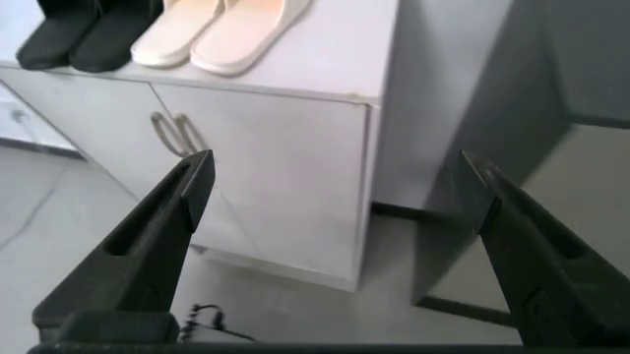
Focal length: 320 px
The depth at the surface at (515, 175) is 378 millimeters.
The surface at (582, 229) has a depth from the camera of 410 millimeters.
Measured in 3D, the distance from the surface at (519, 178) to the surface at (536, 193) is 26 millimeters.
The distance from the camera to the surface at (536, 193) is 367 millimeters.
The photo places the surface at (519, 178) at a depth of 367 millimeters.
